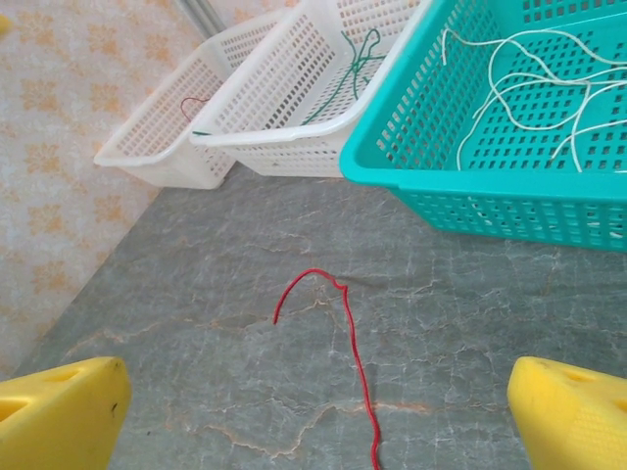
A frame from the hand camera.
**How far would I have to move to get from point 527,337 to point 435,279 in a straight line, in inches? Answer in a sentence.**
distance from point 527,337 to point 435,279 is roughly 3.1 in

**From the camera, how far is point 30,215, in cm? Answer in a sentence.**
Along the camera's viewing axis, point 30,215 is 58.3 cm out.

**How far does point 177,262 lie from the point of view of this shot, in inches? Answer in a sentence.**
Point 177,262 lies at roughly 20.0 in from the camera.

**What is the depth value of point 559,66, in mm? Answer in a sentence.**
From the lens, point 559,66 is about 378 mm away.

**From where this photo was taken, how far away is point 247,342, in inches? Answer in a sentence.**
In camera coordinates, point 247,342 has a depth of 14.3 in.

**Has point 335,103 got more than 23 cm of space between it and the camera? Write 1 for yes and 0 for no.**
1

